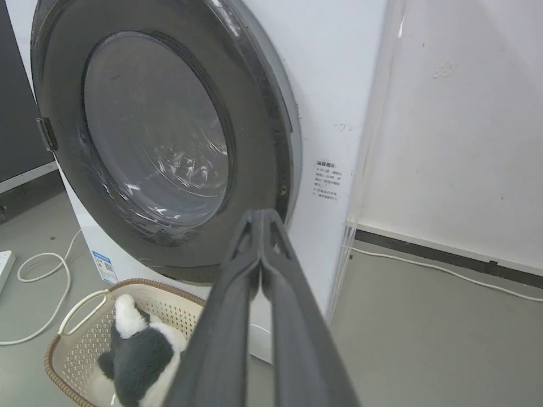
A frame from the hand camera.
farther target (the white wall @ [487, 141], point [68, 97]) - the white wall @ [487, 141]
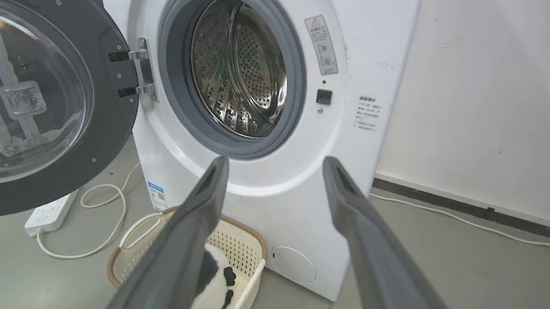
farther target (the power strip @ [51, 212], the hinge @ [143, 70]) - the power strip
